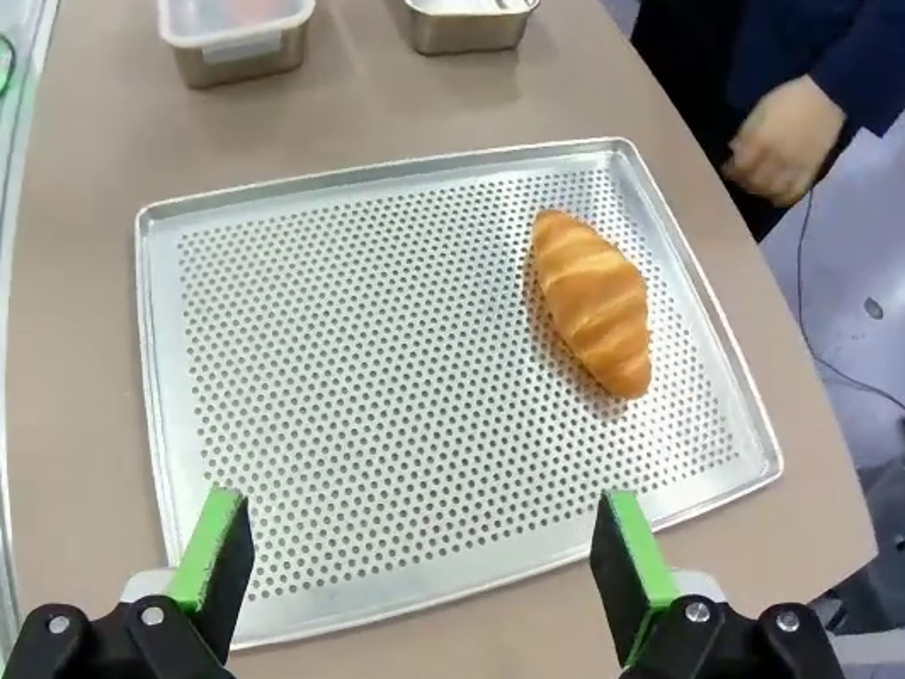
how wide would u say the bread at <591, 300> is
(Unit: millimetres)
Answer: I'd estimate 68 mm.
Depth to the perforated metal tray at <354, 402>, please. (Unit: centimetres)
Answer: I'd estimate 38.1 cm.
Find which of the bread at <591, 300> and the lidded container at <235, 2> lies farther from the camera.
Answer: The more distant is the lidded container.
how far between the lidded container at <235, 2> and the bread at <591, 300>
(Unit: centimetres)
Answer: The distance is about 41.2 cm.
